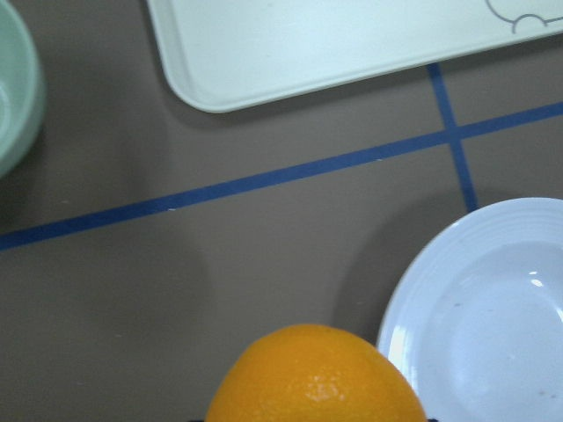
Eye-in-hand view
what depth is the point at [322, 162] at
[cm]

about 29.2 centimeters

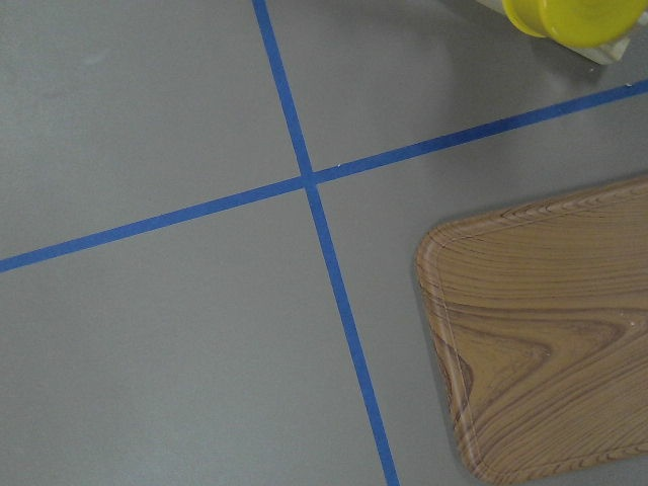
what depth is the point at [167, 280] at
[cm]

about 39.2 centimeters

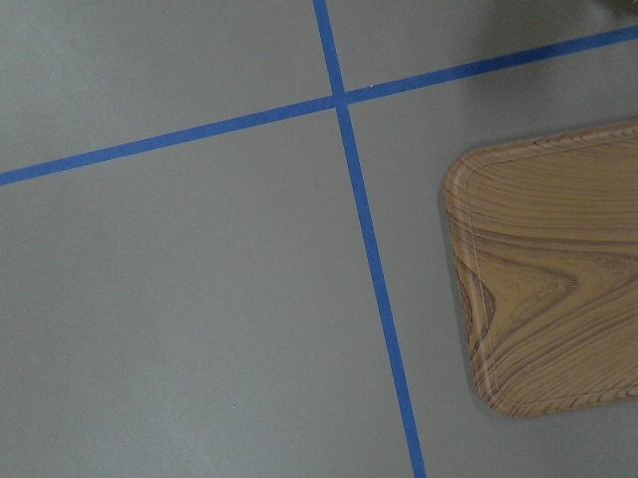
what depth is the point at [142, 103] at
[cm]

about 38.1 centimeters

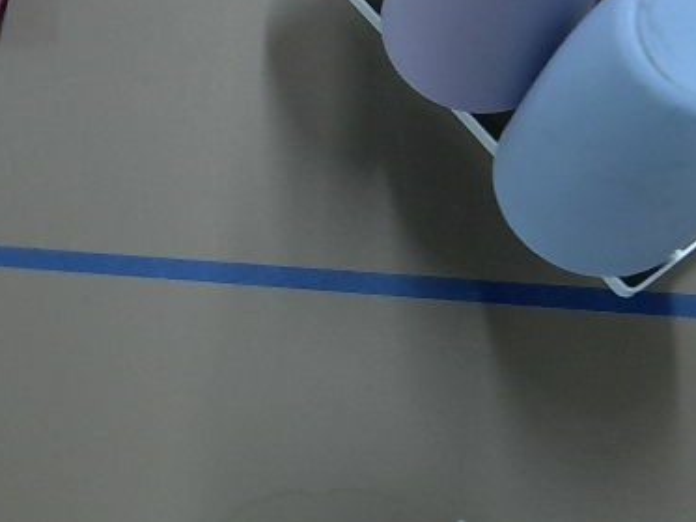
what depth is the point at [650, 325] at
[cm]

about 37.2 centimeters

